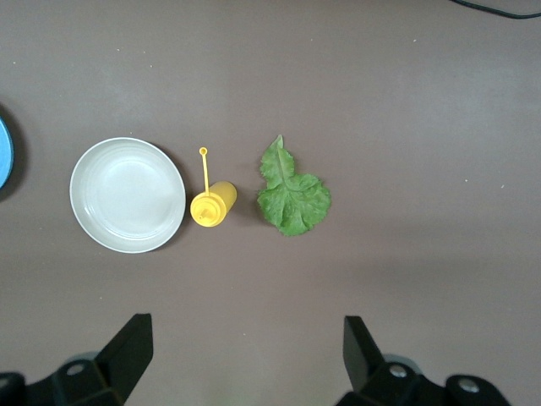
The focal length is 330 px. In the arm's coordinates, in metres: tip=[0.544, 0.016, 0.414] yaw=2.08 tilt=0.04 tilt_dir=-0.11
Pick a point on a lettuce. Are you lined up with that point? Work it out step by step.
Lettuce: at (293, 202)
Spot straight below the gripper: (269, 205)
Gap right in the picture: about 0.042 m
Gap up in the picture: about 0.004 m
Picture right, in the arm's axes = (cos(yaw), sin(yaw)) = (cos(2.08), sin(2.08)) = (-0.487, 0.873)
Picture up, in the arm's axes = (-sin(yaw), cos(yaw)) = (-0.873, -0.487)
Move = gap right * picture right + gap up * picture up = 0.042 * (-0.487, 0.873) + 0.004 * (-0.873, -0.487) = (-0.024, 0.035) m
New position = tip + move = (0.544, 0.016) + (-0.024, 0.035) = (0.520, 0.051) m
Length of the move = sqrt((-0.024)^2 + 0.035^2) = 0.042 m
Lined up (within 0.02 m)? 0.042 >= 0.02, so no
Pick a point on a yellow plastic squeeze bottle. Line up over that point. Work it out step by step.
Yellow plastic squeeze bottle: at (211, 205)
Spot straight below the gripper: (269, 205)
Gap right in the picture: about -0.070 m
Gap up in the picture: about 0.022 m
Picture right, in the arm's axes = (cos(yaw), sin(yaw)) = (cos(2.08), sin(2.08)) = (-0.487, 0.873)
Picture up, in the arm's axes = (-sin(yaw), cos(yaw)) = (-0.873, -0.487)
Move = gap right * picture right + gap up * picture up = -0.070 * (-0.487, 0.873) + 0.022 * (-0.873, -0.487) = (0.015, -0.072) m
New position = tip + move = (0.544, 0.016) + (0.015, -0.072) = (0.559, -0.056) m
Length of the move = sqrt(0.015^2 + (-0.072)^2) = 0.074 m
Lined up before moving (within 0.02 m)? 0.074 >= 0.02, so no
